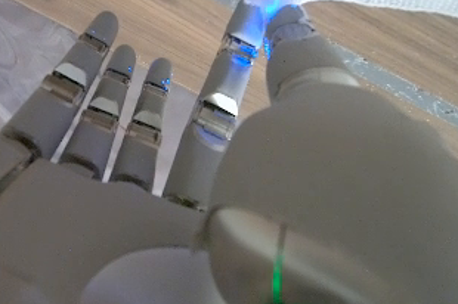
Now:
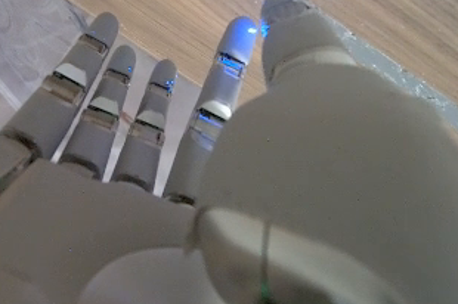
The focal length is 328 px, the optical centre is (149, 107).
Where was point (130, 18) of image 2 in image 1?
[134, 44]
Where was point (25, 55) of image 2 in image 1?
[34, 89]
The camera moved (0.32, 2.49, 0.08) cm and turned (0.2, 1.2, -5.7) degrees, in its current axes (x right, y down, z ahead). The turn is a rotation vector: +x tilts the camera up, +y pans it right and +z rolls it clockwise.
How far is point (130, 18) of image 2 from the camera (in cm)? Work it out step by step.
Same point in image 1: (134, 44)
Lens distortion: small, but non-square pixels can throw off triangulation
Estimated depth ≈ 34.7 cm
